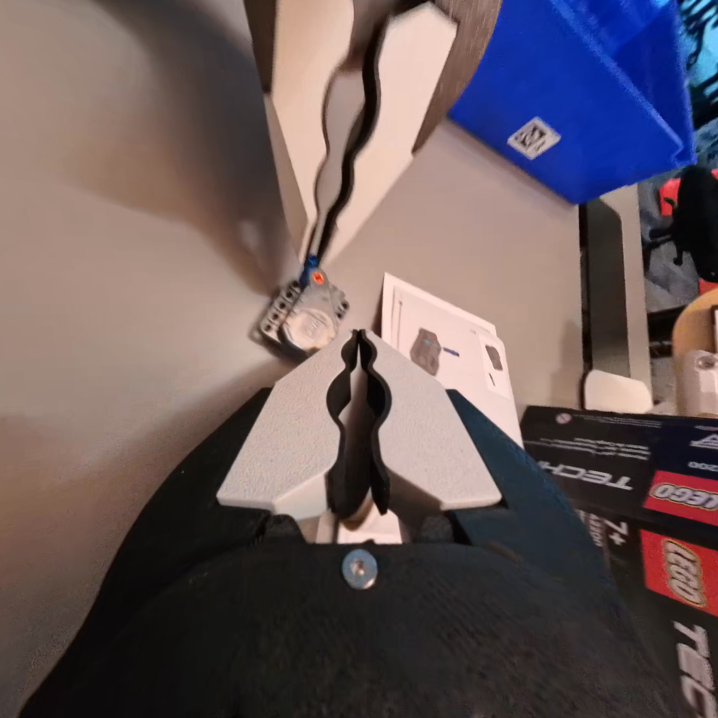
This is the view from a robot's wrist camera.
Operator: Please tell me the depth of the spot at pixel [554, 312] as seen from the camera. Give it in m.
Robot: 0.334 metres
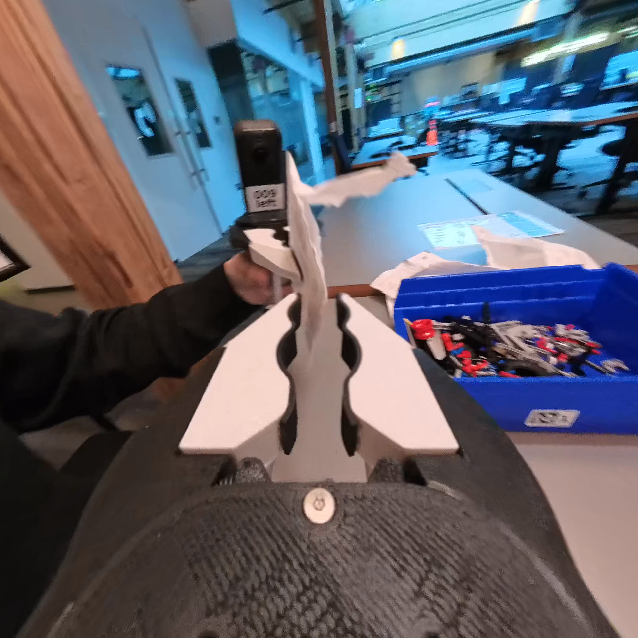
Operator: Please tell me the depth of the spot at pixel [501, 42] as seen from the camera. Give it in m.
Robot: 4.631 metres
